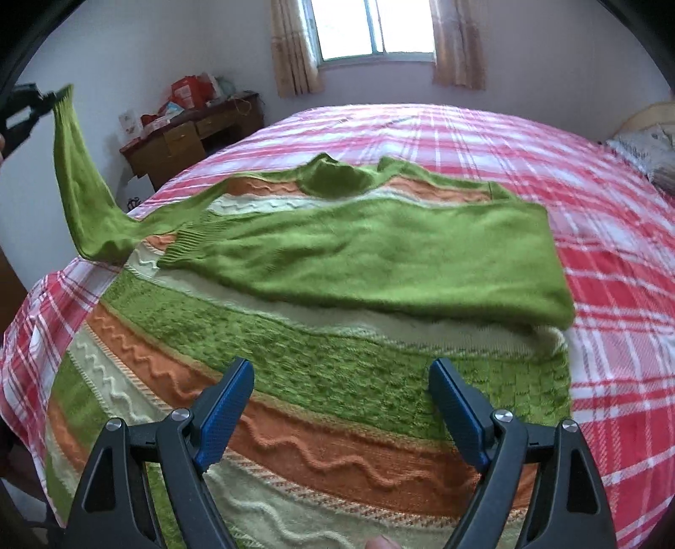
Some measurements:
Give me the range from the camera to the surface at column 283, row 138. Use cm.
57.6 cm
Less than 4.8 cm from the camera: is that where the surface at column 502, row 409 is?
no
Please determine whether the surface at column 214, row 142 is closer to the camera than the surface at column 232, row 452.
no
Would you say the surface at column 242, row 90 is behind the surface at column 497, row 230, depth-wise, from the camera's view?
yes
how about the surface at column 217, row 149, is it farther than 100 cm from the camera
yes
